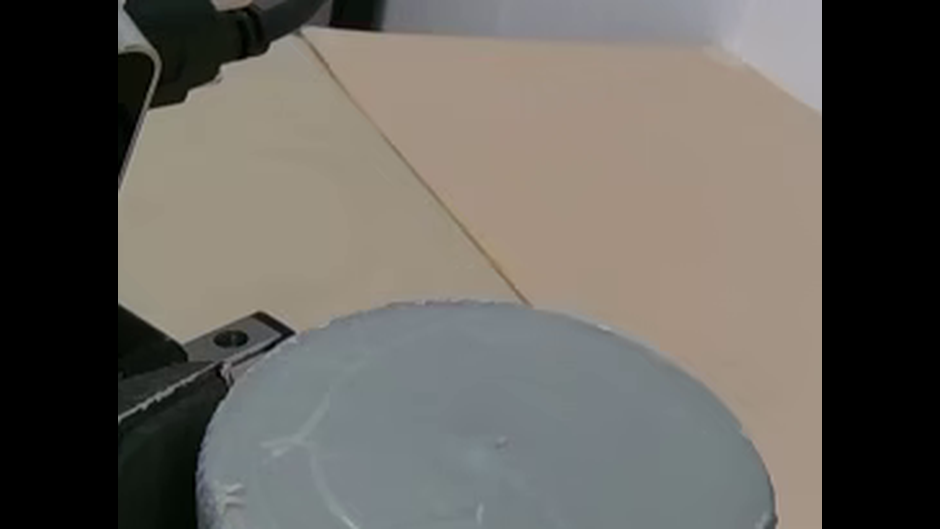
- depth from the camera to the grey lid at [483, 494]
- 3.1 inches
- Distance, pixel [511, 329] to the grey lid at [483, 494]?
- 0.7 inches
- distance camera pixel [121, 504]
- 2.7 inches
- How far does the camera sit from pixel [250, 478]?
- 3.0 inches
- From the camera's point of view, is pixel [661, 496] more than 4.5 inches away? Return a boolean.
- false
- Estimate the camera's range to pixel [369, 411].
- 3.0 inches
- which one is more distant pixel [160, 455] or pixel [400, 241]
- pixel [400, 241]
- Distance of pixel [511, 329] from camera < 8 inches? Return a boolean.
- true
